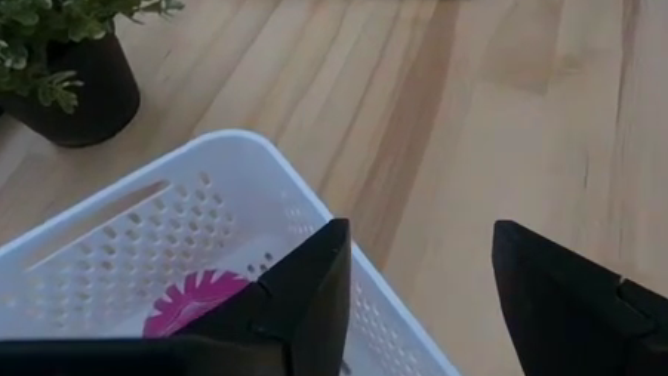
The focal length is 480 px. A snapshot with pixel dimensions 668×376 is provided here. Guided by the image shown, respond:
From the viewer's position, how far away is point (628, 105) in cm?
29.3

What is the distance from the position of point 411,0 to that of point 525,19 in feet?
0.285

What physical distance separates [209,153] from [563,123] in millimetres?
217

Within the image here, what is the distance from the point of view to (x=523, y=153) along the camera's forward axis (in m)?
0.284

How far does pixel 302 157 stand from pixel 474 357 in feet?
0.488

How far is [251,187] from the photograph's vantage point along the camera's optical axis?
227 millimetres

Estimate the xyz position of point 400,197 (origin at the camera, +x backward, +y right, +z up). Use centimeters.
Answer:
(-27.7, 3.9, -0.5)

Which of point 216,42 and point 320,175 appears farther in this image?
point 216,42

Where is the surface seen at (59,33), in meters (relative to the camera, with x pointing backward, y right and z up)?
(-0.203, -0.111, 0.063)

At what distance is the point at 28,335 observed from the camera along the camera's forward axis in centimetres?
21.8

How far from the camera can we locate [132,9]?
21.2 cm

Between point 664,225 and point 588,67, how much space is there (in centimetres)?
12.1

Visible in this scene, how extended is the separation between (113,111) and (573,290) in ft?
0.974

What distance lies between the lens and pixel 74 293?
222 mm

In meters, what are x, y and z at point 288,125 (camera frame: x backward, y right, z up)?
(-0.310, -0.029, 0.041)

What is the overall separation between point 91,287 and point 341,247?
0.174 meters

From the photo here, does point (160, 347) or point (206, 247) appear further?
point (206, 247)

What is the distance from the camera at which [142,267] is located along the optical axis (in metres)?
0.235

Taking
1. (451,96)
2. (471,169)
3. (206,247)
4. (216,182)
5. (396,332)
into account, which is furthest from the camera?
(451,96)

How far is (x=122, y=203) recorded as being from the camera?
0.270 m

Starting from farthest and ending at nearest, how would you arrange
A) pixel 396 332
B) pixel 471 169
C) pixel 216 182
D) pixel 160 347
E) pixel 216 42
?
pixel 216 42
pixel 471 169
pixel 216 182
pixel 396 332
pixel 160 347

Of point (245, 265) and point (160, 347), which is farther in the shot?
point (245, 265)

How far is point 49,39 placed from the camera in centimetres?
20.0
